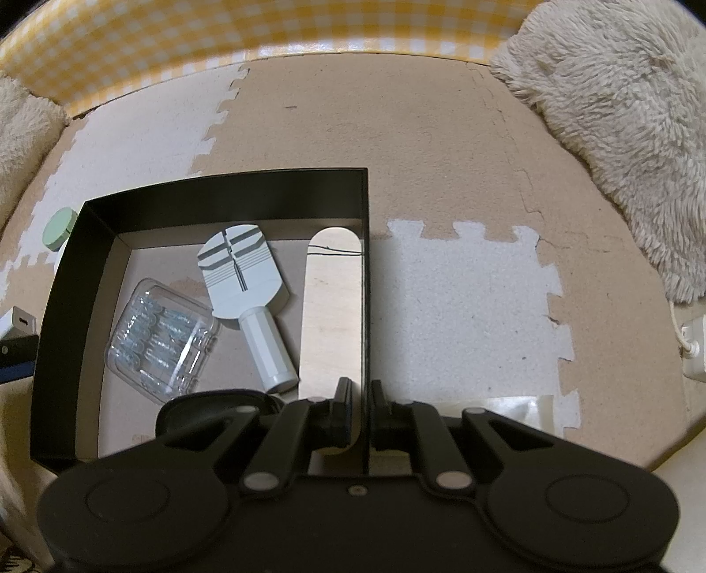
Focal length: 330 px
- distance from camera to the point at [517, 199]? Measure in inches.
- 9.4 in
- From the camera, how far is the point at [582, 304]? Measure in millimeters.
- 206 mm
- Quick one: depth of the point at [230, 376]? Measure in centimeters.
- 18.7 cm
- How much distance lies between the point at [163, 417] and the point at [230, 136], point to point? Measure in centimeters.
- 25.5 cm
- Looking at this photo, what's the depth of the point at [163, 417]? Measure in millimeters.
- 154 mm
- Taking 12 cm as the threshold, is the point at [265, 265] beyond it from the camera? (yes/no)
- yes
